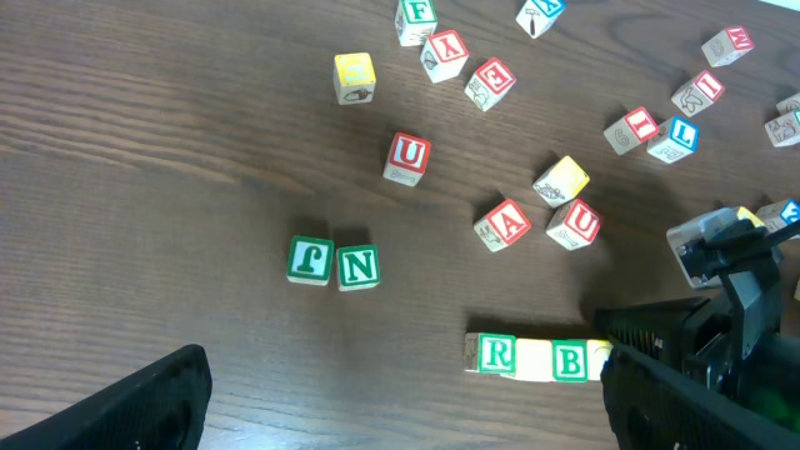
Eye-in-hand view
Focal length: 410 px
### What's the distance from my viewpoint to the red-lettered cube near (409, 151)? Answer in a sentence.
The camera is 33.0 cm from the red-lettered cube near (409, 151).

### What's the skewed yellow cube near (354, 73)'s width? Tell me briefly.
Maybe 3.5 cm.

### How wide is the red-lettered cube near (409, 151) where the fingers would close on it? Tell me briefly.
Looks like 3.1 cm.

